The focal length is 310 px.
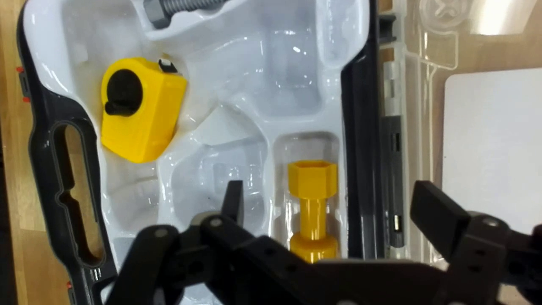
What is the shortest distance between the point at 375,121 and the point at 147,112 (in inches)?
5.25

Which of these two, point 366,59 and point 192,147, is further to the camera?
point 192,147

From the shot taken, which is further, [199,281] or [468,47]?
[468,47]

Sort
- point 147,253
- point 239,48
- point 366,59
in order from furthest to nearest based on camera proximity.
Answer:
point 239,48, point 366,59, point 147,253

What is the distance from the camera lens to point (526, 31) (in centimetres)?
18.8

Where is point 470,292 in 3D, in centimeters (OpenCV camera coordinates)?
(4.7, 3.3, 7.3)

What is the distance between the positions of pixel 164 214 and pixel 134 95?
0.075 metres

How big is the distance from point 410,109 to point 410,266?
0.423 ft

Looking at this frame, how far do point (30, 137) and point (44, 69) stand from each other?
51 millimetres

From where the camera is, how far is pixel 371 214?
0.583 feet

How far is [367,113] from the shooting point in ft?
0.583

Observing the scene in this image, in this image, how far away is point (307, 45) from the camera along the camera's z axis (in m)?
0.186

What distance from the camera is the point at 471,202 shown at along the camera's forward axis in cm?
21.1

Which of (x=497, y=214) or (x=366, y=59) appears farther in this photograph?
(x=497, y=214)

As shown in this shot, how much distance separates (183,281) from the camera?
113mm

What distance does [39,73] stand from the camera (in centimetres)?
18.6

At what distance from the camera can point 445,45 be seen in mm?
196

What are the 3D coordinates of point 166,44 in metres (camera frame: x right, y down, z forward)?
(-0.062, -0.065, 0.183)

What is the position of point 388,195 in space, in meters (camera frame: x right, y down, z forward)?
(0.068, 0.024, 0.183)

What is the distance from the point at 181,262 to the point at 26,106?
23.2 centimetres

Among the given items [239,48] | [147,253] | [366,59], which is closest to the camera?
[147,253]

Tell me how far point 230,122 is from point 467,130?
0.154 m

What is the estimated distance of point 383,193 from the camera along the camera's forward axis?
18.0 cm
